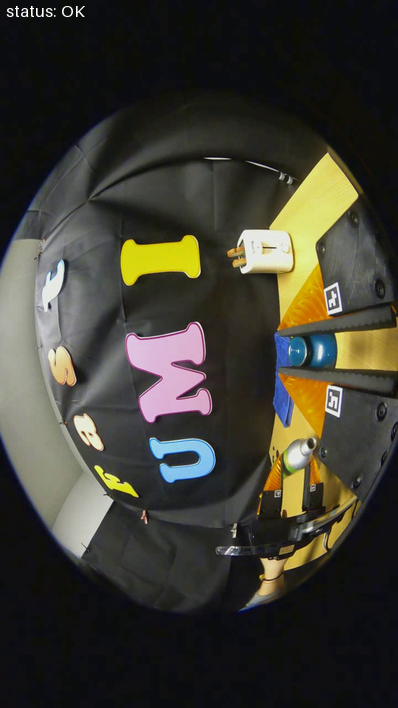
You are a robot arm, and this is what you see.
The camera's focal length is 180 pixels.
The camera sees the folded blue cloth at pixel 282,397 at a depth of 0.672 metres.
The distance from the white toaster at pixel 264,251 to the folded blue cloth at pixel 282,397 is 0.570 metres.
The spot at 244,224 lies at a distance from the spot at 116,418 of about 1.112 metres.
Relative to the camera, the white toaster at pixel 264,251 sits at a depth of 0.420 metres.
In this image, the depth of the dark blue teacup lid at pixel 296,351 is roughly 0.108 metres.
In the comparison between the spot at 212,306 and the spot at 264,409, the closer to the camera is the spot at 212,306.
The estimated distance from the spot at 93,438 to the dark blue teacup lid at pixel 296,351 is 1.314 metres.
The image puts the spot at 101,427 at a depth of 0.810 metres.
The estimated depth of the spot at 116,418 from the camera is 0.781 metres.
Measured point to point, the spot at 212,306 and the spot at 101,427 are 0.950 metres apart.
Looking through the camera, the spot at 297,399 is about 0.104 metres away.
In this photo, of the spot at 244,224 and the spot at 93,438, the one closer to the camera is the spot at 244,224.
